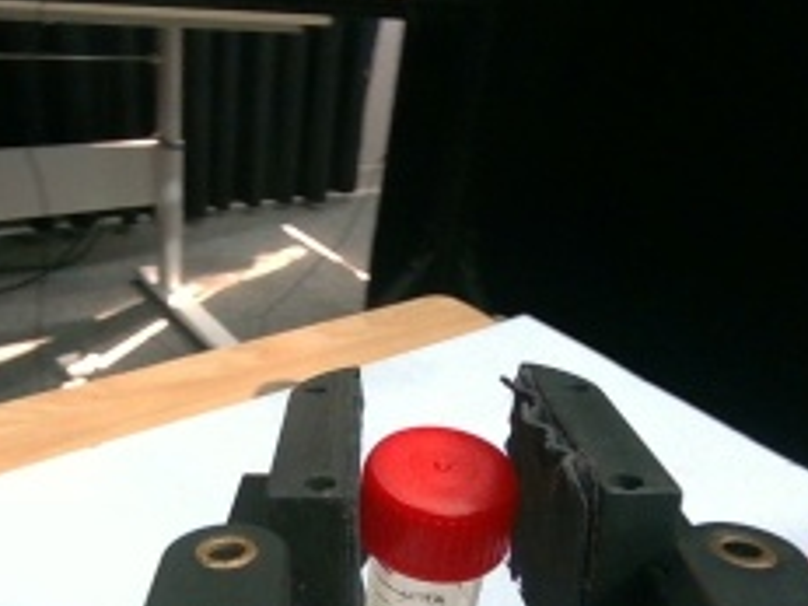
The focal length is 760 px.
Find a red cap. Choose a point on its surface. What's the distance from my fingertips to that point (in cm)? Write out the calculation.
Where the fingertips would meet: at (432, 457), depth: about 11.4 cm
Red cap: at (435, 474), depth: about 9.1 cm
Forward = object depth - fingertip depth = 9.1 - 11.4 = -2.3 cm
Right of the fingertips: about -0.1 cm
Down from the fingertips: about 0.1 cm
Total distance = sqrt(forward^2 + right^2 + down^2) = sqrt((-2.3)^2 + (-0.1)^2 + 0.1^2) = 2.3 cm
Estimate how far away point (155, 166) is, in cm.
173.6
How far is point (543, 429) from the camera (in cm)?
8.8
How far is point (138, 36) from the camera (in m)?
1.966
